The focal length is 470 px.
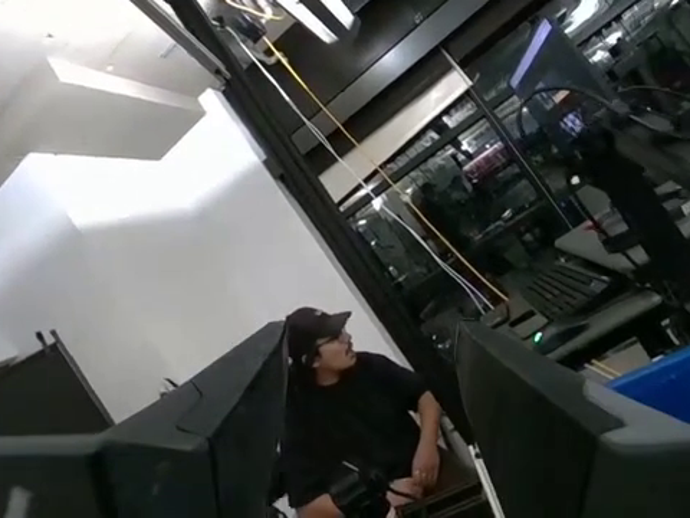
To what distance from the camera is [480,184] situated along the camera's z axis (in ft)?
11.538

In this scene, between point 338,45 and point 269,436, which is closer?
point 269,436

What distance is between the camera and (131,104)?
9.713 ft

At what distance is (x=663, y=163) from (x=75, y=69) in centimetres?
292.8

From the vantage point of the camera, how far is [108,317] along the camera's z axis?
9.179ft

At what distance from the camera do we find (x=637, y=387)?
44.0cm

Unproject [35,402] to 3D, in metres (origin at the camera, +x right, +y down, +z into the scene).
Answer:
(-1.194, 0.551, 1.754)

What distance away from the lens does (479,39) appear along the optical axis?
10.940 feet

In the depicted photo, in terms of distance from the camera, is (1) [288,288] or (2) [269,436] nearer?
(2) [269,436]

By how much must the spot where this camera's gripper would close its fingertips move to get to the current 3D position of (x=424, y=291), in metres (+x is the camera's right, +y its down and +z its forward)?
(0.602, 0.229, 3.498)

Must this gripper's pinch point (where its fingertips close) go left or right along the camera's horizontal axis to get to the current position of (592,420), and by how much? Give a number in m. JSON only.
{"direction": "right", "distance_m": 0.025}

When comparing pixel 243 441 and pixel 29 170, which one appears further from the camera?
pixel 29 170

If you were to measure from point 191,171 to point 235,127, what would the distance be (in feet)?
1.563

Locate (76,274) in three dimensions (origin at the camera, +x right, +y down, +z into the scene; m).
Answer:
(-1.655, 0.093, 2.826)

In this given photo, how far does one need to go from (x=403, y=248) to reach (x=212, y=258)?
1.458 m

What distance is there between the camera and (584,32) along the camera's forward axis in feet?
11.640

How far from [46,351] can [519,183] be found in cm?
312.2

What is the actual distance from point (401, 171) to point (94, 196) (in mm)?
2168

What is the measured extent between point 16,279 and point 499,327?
3.040m

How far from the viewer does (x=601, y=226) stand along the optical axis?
1052 mm

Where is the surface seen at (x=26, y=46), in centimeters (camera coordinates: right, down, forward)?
(-160.1, -106.5, 228.2)

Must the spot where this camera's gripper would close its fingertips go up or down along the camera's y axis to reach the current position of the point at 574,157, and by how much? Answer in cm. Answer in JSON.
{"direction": "up", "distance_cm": 14.8}

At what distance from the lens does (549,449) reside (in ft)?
0.225

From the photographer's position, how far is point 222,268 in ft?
11.453

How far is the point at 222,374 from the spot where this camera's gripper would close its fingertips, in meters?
0.044
